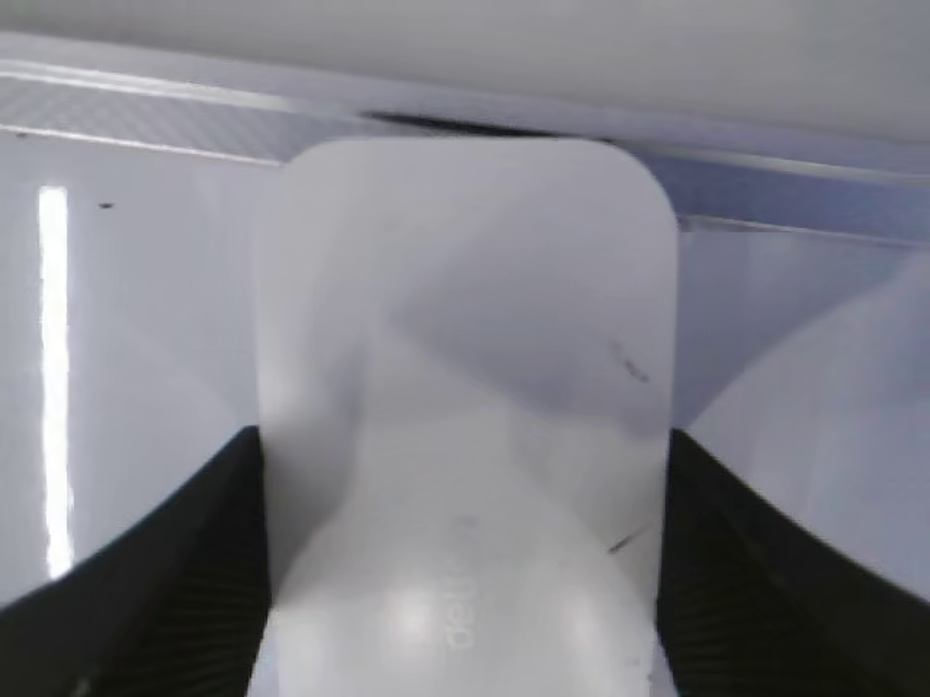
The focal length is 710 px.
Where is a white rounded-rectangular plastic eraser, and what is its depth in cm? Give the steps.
Position in the image: (467, 296)
Endpoints: (260, 418), (669, 418)
Apparent size = 669 − 260 = 409 px
Physical size ≈ 5.9 cm
Depth = focal length × physical size / apparent size = 710 × 5.9 / 409 = 10.2 cm
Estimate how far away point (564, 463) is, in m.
0.10
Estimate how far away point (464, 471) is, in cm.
10.3
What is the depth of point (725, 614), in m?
0.09
